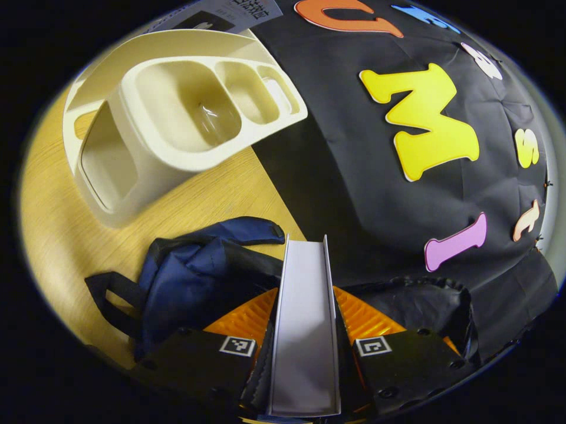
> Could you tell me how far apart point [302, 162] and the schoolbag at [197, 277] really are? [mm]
roughly 380 millimeters
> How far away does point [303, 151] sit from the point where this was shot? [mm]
roughly 437 millimeters
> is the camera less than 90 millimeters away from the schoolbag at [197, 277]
no
